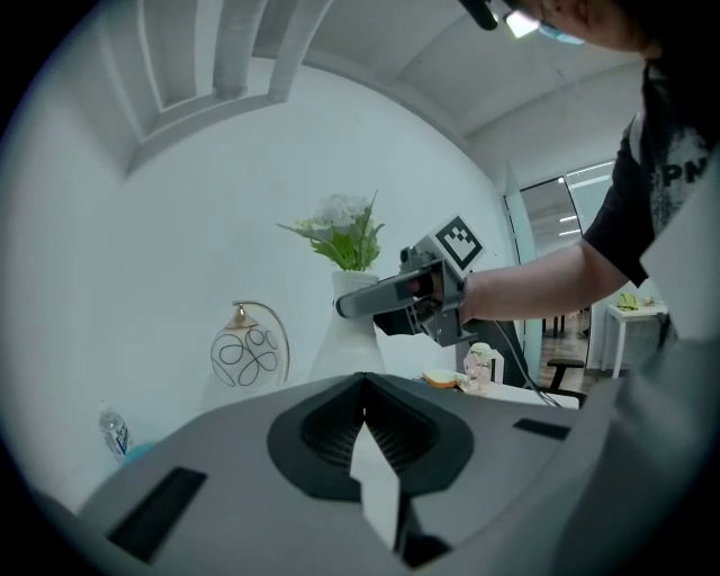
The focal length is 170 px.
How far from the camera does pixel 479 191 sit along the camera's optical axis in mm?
1339

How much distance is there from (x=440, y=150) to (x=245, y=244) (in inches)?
58.11

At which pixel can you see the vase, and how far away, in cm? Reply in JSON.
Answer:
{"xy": [351, 326], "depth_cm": 18.0}

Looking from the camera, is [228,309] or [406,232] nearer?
[228,309]

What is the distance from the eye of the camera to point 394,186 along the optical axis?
70.6 cm

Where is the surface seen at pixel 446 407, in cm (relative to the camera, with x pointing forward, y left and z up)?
(6.0, -3.7, -5.2)

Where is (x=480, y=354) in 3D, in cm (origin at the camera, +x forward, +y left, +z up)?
(47.1, -39.5, -22.0)

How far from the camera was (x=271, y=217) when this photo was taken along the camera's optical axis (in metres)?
0.441

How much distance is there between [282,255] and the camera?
451 mm

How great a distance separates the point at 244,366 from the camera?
23.4cm

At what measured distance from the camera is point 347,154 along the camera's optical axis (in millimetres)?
593

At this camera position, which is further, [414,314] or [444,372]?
[444,372]

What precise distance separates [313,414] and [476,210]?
1659mm

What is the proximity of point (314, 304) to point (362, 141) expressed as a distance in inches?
30.04

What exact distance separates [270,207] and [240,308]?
1.051 ft

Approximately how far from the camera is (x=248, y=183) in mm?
407

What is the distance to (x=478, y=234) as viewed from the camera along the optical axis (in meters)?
1.147

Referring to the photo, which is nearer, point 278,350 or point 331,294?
point 278,350
